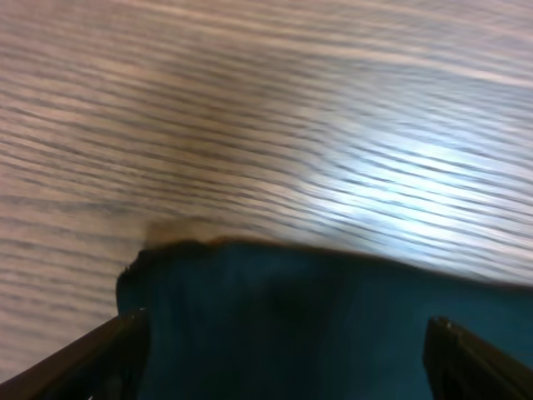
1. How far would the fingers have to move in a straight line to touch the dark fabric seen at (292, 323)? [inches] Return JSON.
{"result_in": 2.6}
